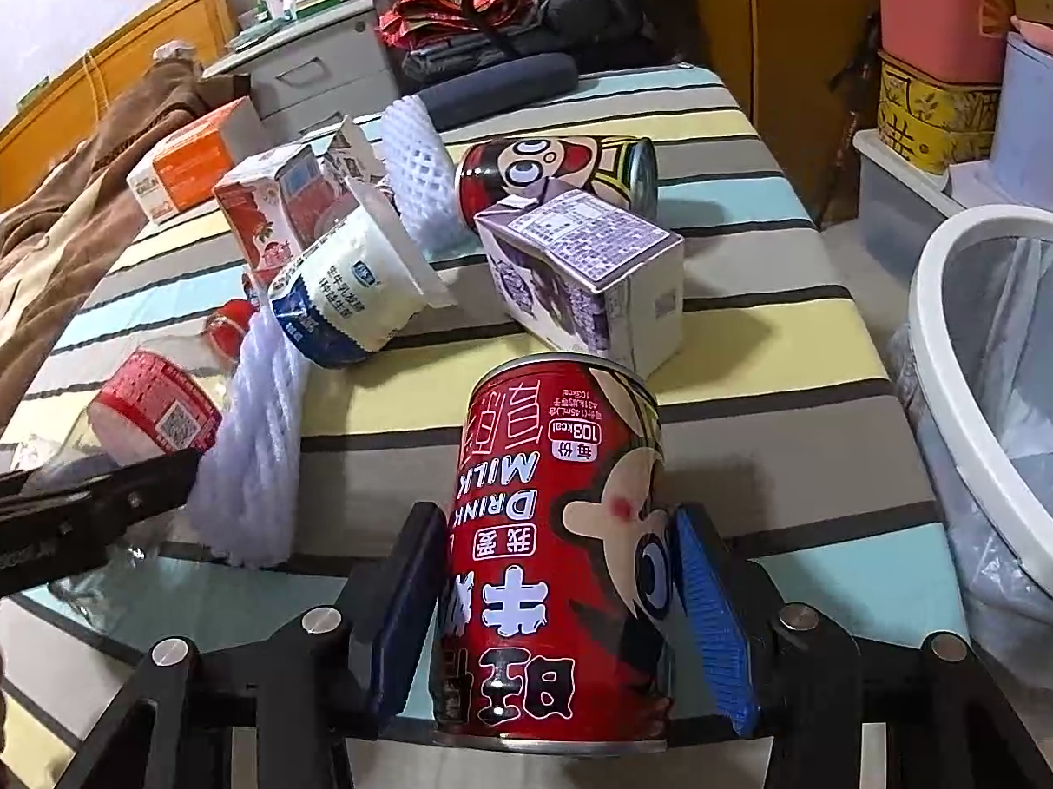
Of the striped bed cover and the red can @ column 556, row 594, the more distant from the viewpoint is the striped bed cover.
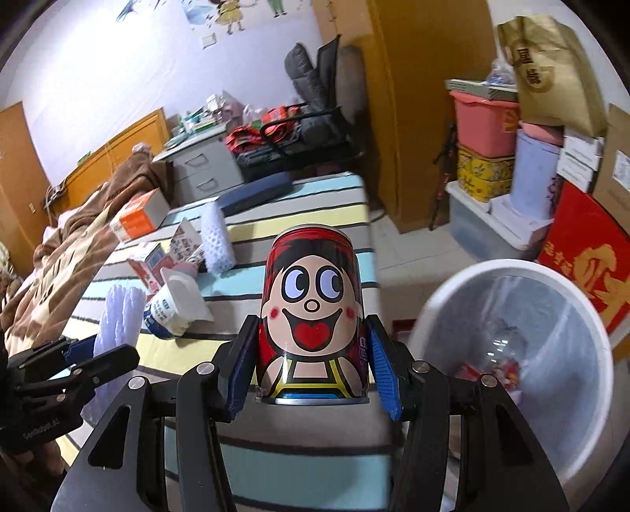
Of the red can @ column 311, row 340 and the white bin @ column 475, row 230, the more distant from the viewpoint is the white bin.
